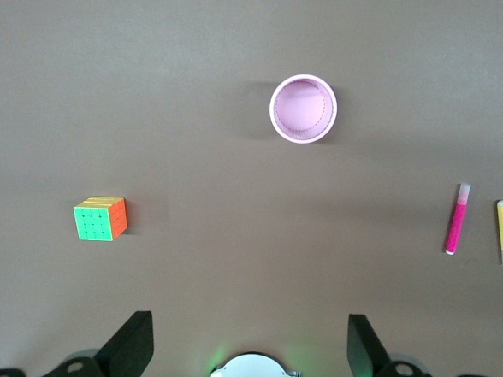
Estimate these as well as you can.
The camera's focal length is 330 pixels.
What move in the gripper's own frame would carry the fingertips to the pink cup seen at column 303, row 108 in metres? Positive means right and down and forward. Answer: +0.061, -0.188, +0.379
